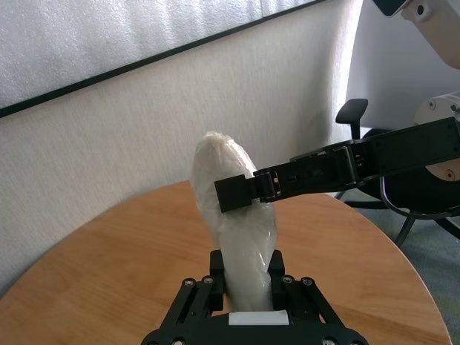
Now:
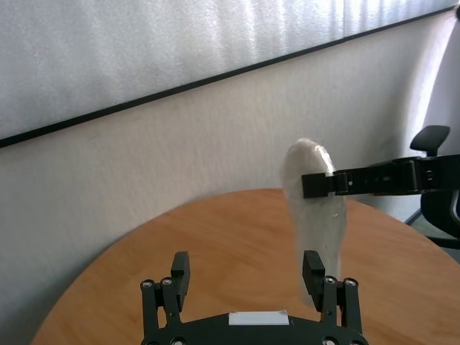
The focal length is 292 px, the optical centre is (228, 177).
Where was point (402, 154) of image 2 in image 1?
[330, 130]
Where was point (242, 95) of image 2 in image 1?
[163, 83]
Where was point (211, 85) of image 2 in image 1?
[127, 75]
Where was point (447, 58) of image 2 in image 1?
[359, 35]
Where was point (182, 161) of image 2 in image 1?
[106, 160]
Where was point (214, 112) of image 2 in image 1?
[135, 103]
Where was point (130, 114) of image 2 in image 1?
[33, 114]
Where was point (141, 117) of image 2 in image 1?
[48, 116]
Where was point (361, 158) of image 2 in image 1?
[293, 136]
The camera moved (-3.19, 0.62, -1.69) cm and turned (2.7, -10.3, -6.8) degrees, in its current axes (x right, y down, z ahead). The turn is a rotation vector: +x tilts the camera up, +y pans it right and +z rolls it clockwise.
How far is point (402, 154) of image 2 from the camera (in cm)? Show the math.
Same point in image 1: (330, 130)
Lens distortion: small
With the camera's turn undone = (330, 130) rotated by (-2.7, 10.3, 6.8) degrees = (397, 157)
Shift in x = 397 - 402 = -5 px, too small to triangulate
Estimated depth ≈ 125.9 cm
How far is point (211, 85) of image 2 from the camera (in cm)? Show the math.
Same point in image 1: (127, 75)
Lens distortion: small
With the camera's turn undone = (127, 75) rotated by (-2.7, 10.3, 6.8) degrees = (195, 86)
Shift in x = 195 - 211 = -16 px
Pixels from centre = 195 - 228 = -33 px
Depth = (focal length × move right - pixels from centre × move ahead) / shift = (292 × (-3.19) - (-33) × (-1.69)) / (-16) = (-931.48 - 55.77) / (-16) = -987.25 / (-16) = 61.7 cm
